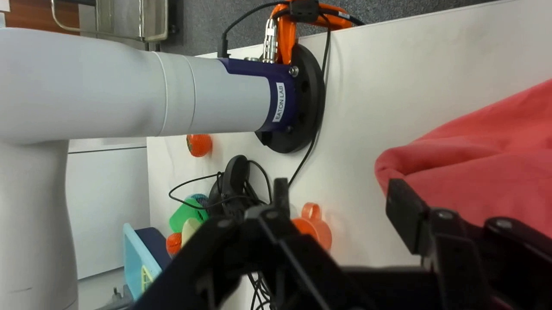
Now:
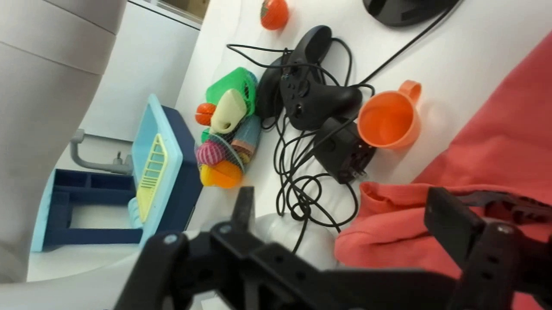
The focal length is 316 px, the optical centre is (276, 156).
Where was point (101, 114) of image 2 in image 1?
[86, 256]
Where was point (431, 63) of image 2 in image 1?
[318, 181]
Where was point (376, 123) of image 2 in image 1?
hidden
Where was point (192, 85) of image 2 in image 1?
[157, 200]
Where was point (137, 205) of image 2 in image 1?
out of view
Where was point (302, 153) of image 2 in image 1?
hidden
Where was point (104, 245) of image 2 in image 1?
out of view
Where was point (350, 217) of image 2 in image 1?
hidden
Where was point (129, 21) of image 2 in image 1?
[82, 168]
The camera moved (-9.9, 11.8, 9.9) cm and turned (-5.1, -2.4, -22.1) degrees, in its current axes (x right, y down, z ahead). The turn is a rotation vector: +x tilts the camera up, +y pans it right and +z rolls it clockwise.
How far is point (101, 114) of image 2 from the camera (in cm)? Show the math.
Match in image 1: (86, 256)
Lens distortion: small
Corrected for the turn = (86, 256) rotated by (5.1, 2.4, 22.1) degrees = (88, 152)
Disparity in y = 152 − 114 = 38 px
Pixels from centre = 152 − 156 = -4 px
Depth = (focal length × move down − pixels from centre × move ahead) / disparity = (316 × 11.8 − (-4) × 9.9) / 38 = (3728.8 − (-39.6)) / 38 = 3768.4 / 38 = 99.2 cm
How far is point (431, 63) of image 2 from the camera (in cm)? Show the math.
Match in image 1: (318, 181)
Lens distortion: small
Corrected for the turn = (318, 181) rotated by (5.1, 2.4, 22.1) degrees = (324, 170)
Disparity in x = 324 − 431 = -107 px
Pixels from centre = 324 − 276 = 48 px
Depth = (focal length × move right − pixels from centre × move ahead) / disparity = (316 × (-9.9) − 48 × 9.9) / (-107) = (-3128.4 − 475.2) / (-107) = -3603.6 / (-107) = 33.7 cm
